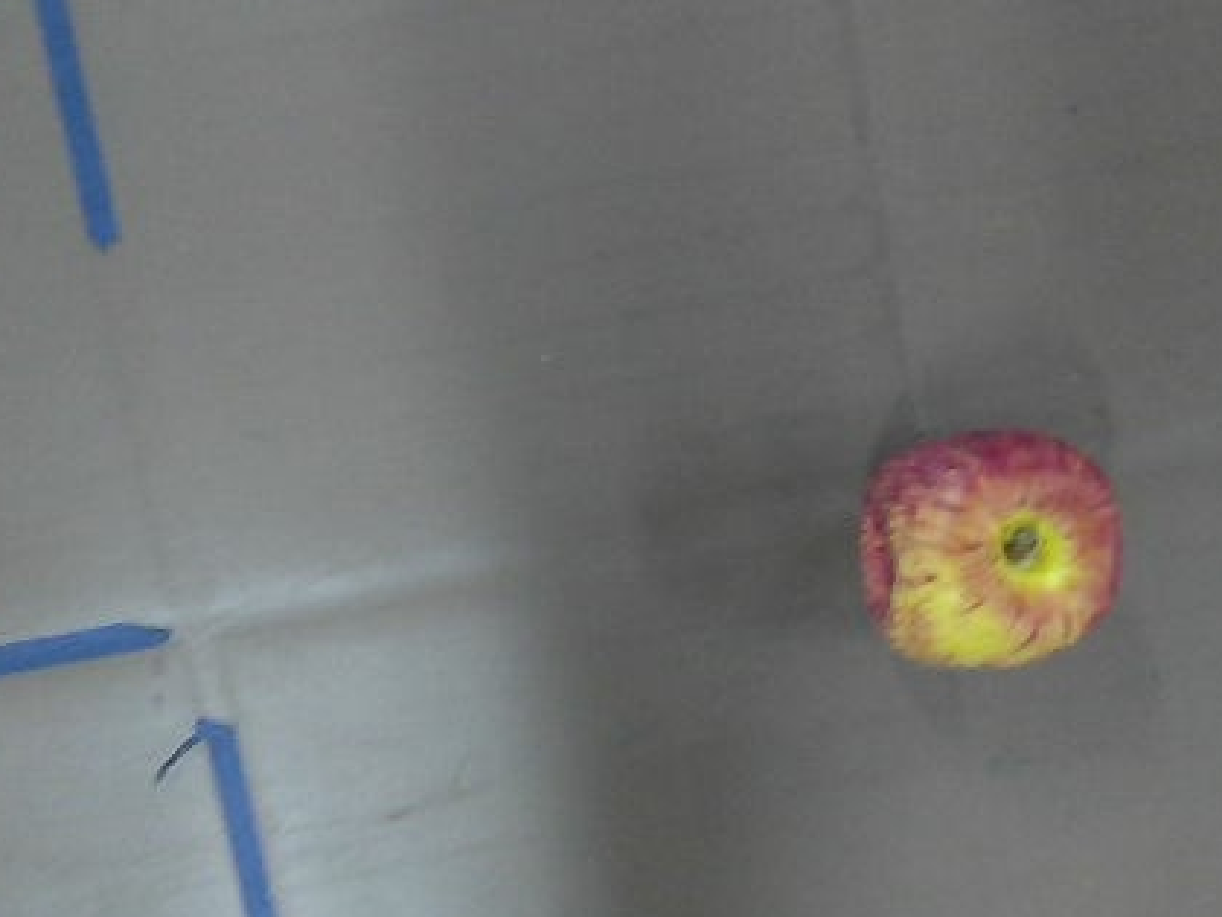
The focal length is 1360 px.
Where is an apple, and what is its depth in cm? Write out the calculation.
Pixel: (987, 528)
Opposite edges: (862, 548), (1121, 548)
Apparent size = 1121 - 862 = 259 px
True size ~ 7.4 cm
Depth = focal length * true size / apparent size = 1360 * 7.4 / 259 = 38.9 cm
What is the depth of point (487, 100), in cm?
43.4
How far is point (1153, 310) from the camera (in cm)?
43.8
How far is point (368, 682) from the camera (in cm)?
45.9
